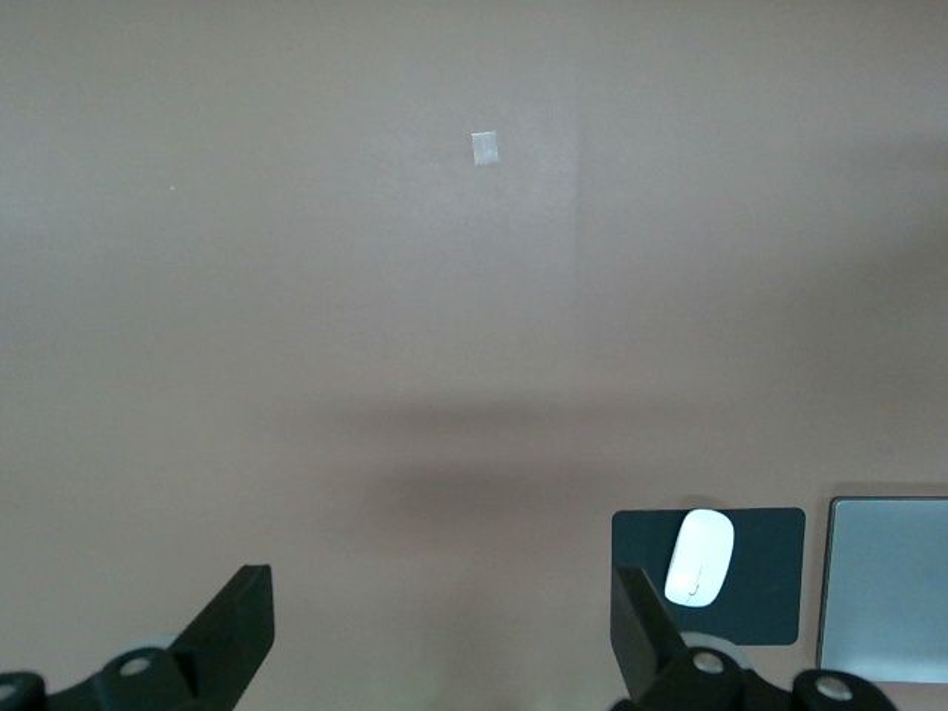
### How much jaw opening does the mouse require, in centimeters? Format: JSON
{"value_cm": 5.7}

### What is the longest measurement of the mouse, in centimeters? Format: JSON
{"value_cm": 11.2}

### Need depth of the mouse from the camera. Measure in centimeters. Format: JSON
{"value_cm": 60.9}

